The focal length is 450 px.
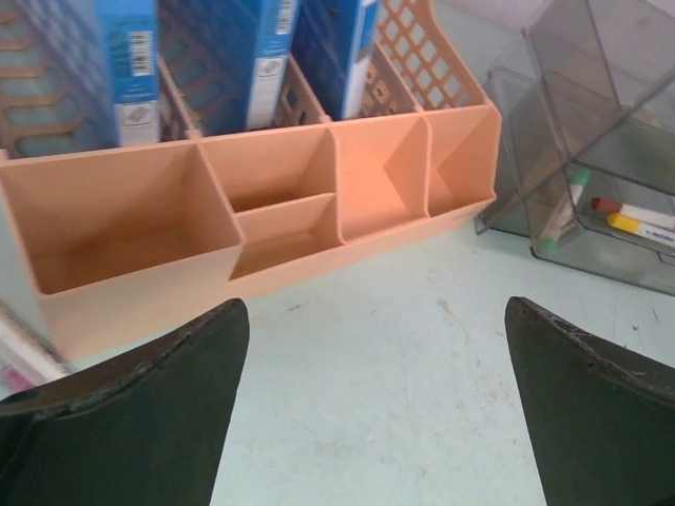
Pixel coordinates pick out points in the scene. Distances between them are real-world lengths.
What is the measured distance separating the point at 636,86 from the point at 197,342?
1.016 ft

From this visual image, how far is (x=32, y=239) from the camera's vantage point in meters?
0.24

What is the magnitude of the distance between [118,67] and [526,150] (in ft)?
1.01

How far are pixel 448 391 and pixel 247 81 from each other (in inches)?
9.66

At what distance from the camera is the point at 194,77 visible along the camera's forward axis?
34.2cm

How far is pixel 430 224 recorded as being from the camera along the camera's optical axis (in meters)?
0.35

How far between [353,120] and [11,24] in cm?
23.6

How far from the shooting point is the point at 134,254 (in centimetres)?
28.3

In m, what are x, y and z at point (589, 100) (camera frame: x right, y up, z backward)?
(0.182, 0.111, -0.311)

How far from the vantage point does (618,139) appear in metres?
0.30

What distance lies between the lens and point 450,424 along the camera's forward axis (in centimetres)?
31.1

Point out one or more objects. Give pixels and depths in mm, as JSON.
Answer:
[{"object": "orange organizer", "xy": [119, 227], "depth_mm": 267}]

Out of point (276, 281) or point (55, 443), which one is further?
point (276, 281)

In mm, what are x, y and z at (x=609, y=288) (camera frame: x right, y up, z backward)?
(286, -37, -451)

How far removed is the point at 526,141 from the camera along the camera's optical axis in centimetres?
37.0

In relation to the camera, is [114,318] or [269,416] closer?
[114,318]

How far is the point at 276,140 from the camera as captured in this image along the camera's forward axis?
0.26m

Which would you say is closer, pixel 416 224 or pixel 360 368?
pixel 360 368
